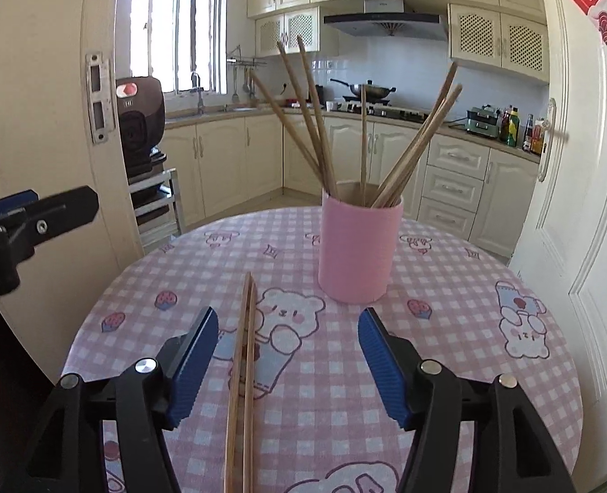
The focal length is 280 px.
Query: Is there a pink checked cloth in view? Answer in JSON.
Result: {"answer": true}
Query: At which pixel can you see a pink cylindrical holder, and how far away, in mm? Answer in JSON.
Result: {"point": [356, 247], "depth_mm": 253}
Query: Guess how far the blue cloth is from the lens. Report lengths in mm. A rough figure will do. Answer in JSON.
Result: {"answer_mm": null}
